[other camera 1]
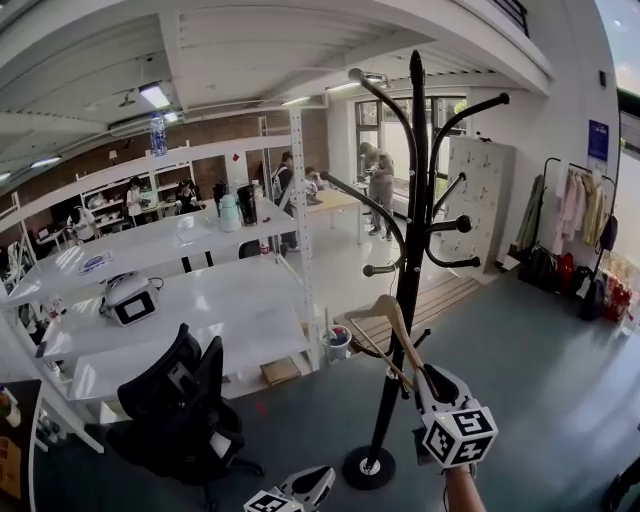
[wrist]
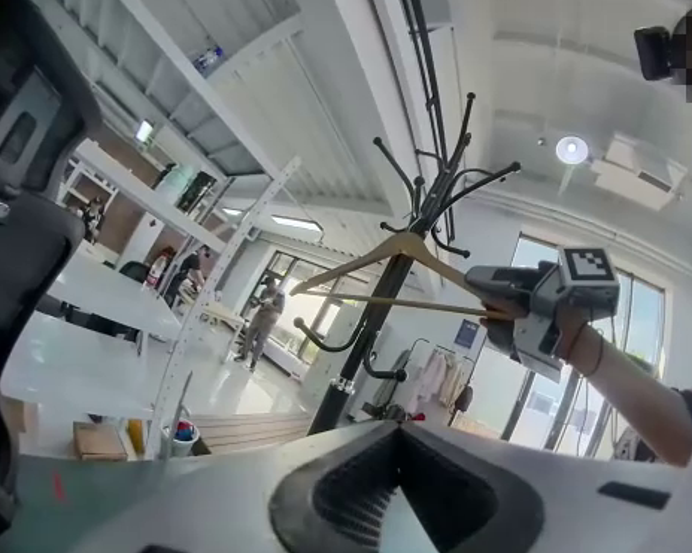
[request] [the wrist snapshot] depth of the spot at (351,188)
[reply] ~9.1 ft
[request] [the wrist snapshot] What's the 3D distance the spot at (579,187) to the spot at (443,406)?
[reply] ~15.5 ft
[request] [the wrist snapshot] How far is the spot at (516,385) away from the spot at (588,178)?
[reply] ~13.1 ft
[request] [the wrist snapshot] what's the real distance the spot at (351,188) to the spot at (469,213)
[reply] ~8.7 ft
